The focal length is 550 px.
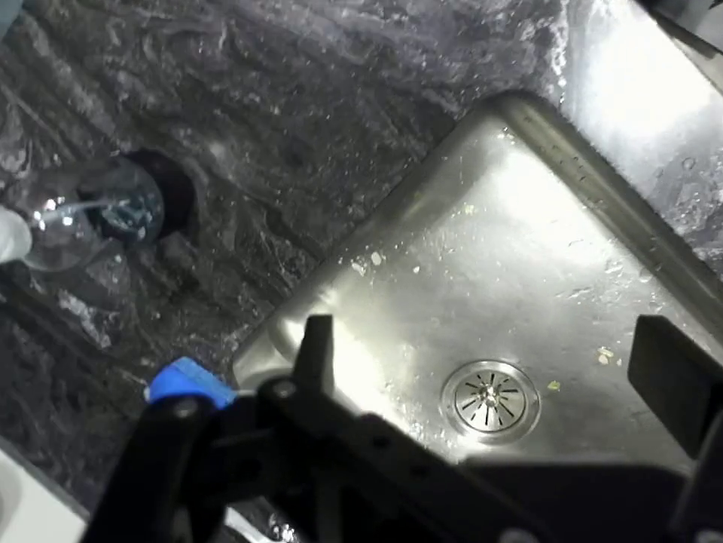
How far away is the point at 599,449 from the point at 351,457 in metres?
0.437

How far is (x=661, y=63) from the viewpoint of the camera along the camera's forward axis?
1.259 feet

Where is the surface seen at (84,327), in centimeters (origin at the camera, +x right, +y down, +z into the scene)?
(-27.7, 5.6, 56.2)

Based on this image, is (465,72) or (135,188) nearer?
(465,72)

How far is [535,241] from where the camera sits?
1.373 feet

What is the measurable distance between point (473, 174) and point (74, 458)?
44.6 cm

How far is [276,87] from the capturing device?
0.445 meters

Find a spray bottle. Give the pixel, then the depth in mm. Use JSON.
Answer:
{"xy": [95, 211], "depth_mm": 419}

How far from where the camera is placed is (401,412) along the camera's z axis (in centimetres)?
48.2

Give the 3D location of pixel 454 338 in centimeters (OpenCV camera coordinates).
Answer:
(7.7, 5.5, 45.6)

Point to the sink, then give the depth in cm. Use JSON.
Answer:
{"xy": [417, 302], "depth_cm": 45.4}

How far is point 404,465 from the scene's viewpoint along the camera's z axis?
86 mm

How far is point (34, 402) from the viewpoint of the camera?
53.4 cm

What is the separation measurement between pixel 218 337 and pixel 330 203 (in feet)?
0.579

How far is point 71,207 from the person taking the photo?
0.392 meters

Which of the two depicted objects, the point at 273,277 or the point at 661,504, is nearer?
the point at 661,504

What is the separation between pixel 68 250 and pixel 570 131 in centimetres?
36.7

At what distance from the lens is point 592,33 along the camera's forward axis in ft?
1.271
